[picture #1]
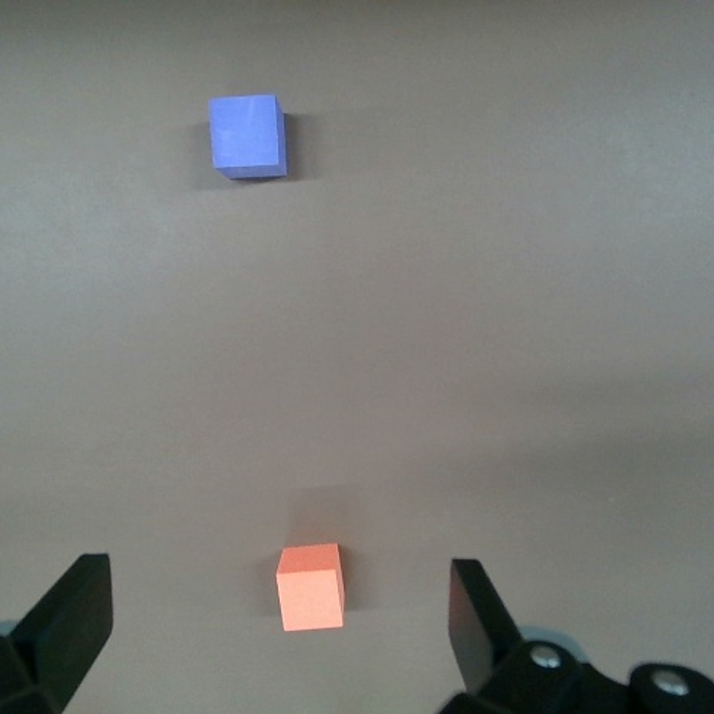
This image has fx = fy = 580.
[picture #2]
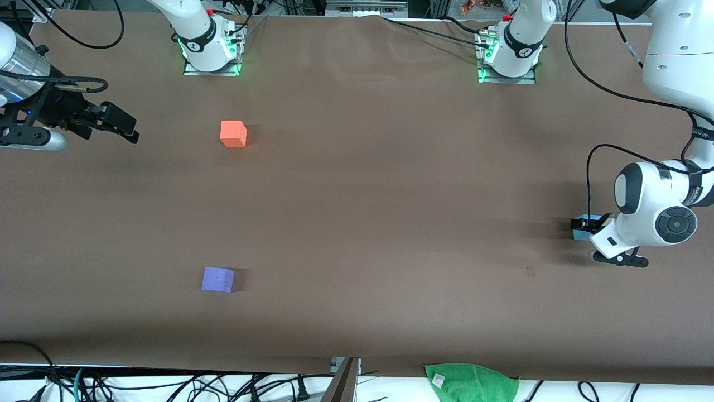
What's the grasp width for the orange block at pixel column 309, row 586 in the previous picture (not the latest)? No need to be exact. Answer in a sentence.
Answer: It measures about 68 millimetres.
